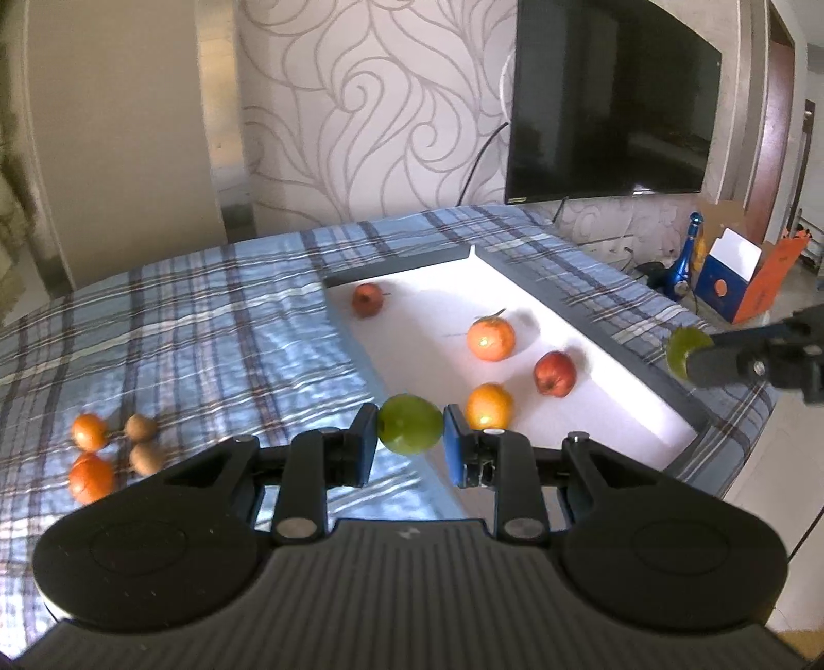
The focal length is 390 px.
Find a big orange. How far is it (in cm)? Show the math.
Pixel: (490, 401)
Edge pixels: (466, 406), (513, 406)
Apparent size = 513 − 466 = 47 px
Physical size ≈ 3.0 cm
Depth = focal length × physical size / apparent size = 390 × 3.0 / 47 = 24.9 cm
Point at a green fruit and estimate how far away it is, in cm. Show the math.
Pixel: (410, 424)
Edge pixels: (410, 394), (410, 454)
Apparent size = 454 − 394 = 60 px
Physical size ≈ 2.3 cm
Depth = focal length × physical size / apparent size = 390 × 2.3 / 60 = 14.9 cm
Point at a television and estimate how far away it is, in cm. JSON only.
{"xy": [616, 87], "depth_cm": 64.6}
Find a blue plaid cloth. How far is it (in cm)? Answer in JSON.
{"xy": [216, 342], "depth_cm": 34.0}
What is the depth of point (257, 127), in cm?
51.7
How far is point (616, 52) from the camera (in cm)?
59.2
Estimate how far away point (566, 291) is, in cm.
41.7
